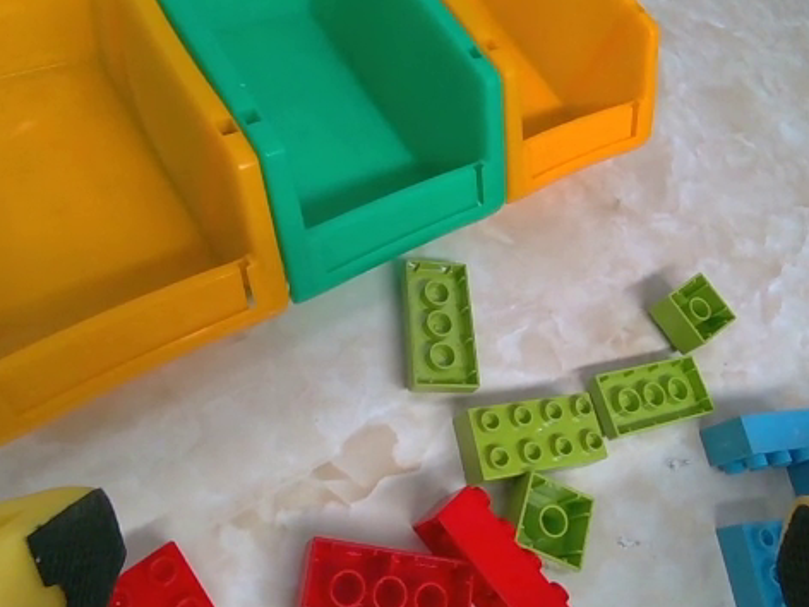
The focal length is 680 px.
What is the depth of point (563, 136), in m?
0.35
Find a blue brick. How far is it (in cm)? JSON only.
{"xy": [779, 438], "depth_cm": 33.0}
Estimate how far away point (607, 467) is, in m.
0.33
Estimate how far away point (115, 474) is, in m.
0.26
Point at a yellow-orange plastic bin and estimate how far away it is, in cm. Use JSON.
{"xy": [88, 230], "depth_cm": 29.1}
